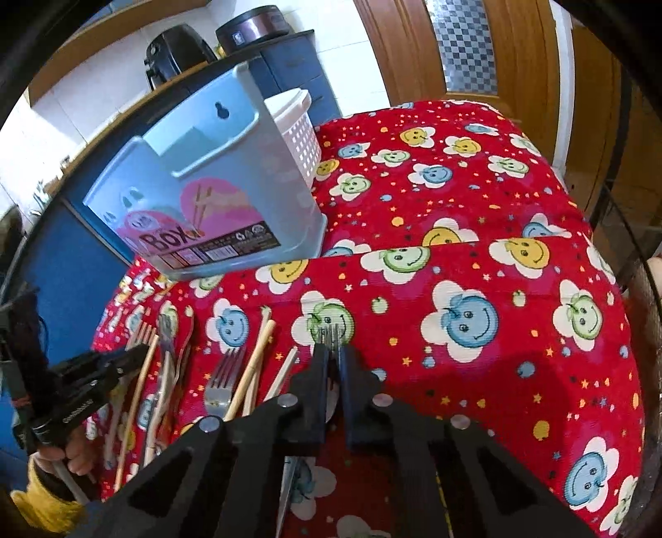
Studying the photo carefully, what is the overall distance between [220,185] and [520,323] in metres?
0.172

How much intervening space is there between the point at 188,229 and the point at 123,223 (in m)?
0.074

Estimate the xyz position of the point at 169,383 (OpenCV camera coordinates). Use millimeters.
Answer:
(-118, 70, 148)

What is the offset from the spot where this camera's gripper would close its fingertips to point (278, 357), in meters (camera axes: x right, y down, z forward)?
(-0.032, 0.005, 0.014)

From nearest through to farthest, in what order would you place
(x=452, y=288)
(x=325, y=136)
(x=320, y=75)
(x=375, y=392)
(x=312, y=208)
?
(x=375, y=392) < (x=452, y=288) < (x=312, y=208) < (x=325, y=136) < (x=320, y=75)

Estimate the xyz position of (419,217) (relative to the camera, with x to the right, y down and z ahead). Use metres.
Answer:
(0.063, -0.050, 0.171)

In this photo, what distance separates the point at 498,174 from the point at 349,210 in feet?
0.435

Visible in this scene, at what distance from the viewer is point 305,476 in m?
0.099

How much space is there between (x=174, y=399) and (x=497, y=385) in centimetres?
19.9

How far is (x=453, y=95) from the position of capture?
81.3 centimetres

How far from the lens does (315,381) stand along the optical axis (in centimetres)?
9.1

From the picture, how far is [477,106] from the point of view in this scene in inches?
8.73

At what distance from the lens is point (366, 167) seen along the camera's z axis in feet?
0.743

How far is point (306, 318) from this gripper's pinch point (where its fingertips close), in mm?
29

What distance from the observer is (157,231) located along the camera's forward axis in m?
0.151

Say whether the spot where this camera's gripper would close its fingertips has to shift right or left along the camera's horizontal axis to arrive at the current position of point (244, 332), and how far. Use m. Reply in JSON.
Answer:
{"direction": "left", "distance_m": 0.060}

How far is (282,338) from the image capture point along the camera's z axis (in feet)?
0.484

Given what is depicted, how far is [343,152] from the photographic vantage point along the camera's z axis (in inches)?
10.24

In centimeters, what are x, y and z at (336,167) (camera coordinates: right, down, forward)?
(0.5, -12.4, 24.2)

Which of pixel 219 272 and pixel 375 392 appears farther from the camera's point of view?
pixel 219 272

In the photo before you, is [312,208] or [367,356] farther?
[312,208]

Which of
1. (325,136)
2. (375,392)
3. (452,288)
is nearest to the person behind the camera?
(375,392)

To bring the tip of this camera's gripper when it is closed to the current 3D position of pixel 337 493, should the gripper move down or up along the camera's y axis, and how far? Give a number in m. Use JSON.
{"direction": "down", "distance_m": 0.059}

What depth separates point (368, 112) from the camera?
10.40 inches

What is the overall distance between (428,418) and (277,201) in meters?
0.134

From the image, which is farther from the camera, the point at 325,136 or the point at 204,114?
the point at 325,136
